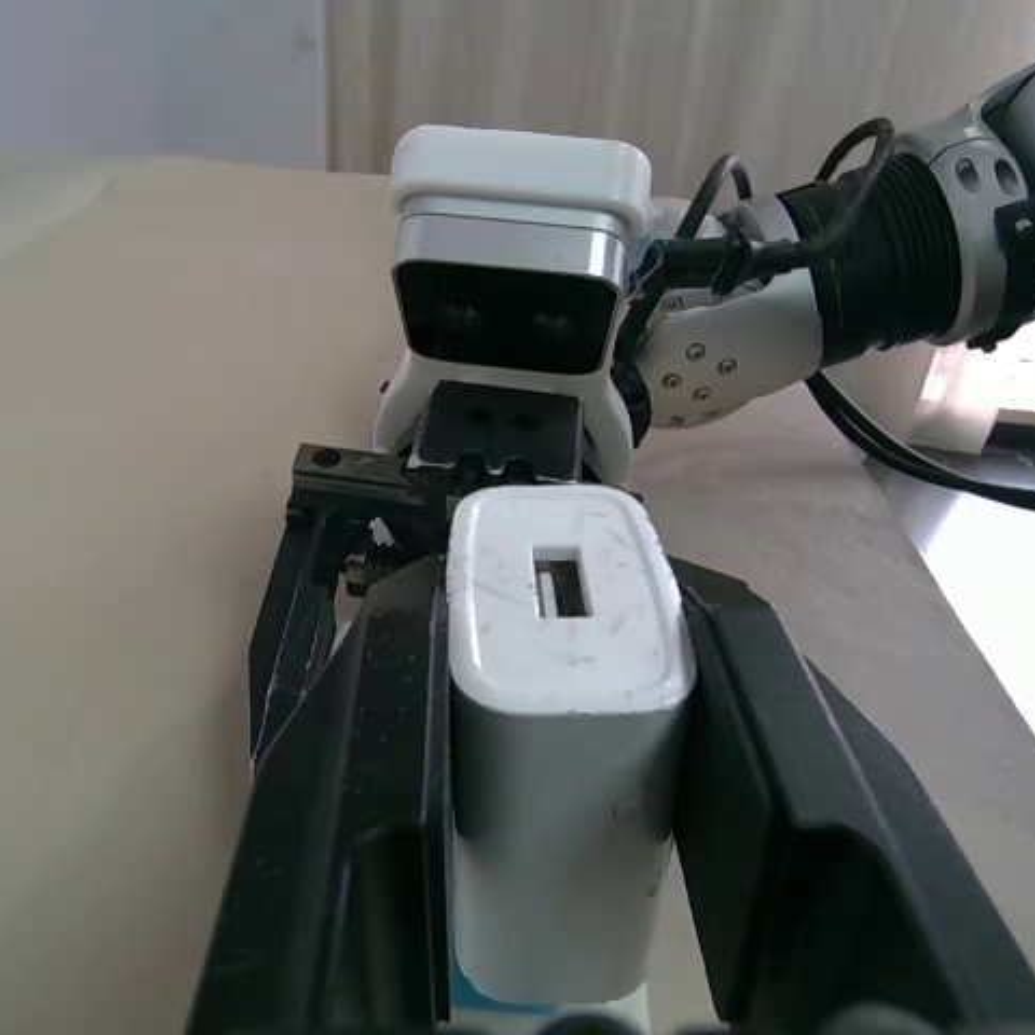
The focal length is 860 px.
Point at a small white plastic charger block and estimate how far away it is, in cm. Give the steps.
Position in the image: (509, 167)
Endpoints: (392, 162), (647, 192)
Size in pixels = sqrt((647 - 392)^2 + (192 - 162)^2) = 257 px
Real size ≈ 4.6 cm
Distance = focal length * real size / size in pixels = 860 * 4.6 / 257 = 15.4 cm
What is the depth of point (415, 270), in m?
0.157
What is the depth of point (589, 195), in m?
0.149
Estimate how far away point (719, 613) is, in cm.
8.0
